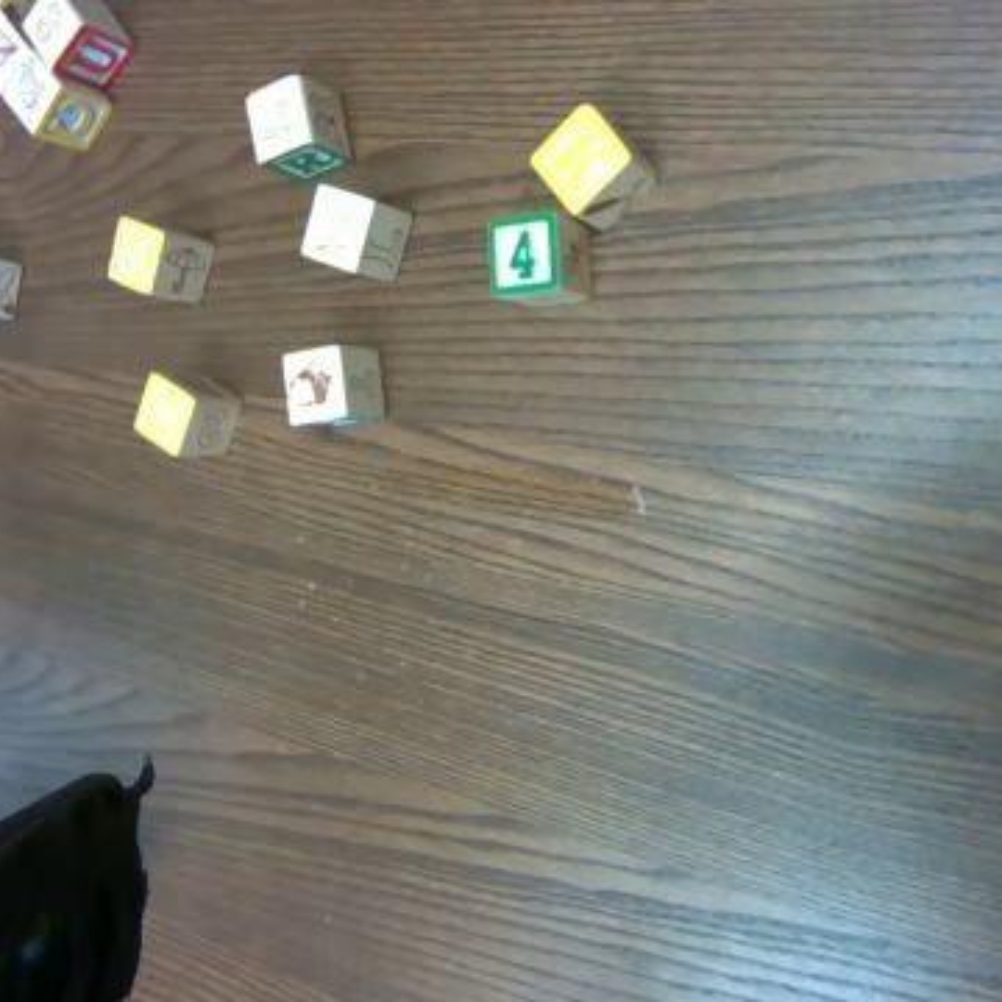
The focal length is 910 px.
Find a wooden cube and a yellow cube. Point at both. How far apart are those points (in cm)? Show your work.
Wooden cube: pixel (162, 260), depth ≈ 41.0 cm
Yellow cube: pixel (597, 171), depth ≈ 32.5 cm
Gap across the image ≈ 20.0 cm
Depth gap = 41.0 − 32.5 = 8.5 cm
Total distance = √(gap across the image² + depth gap²) = √(20.0² + 8.5²) = 21.7 cm
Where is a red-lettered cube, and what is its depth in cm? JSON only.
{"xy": [82, 43], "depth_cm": 42.5}
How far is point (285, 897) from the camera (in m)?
0.442
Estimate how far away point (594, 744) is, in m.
0.374
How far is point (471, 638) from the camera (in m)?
0.393
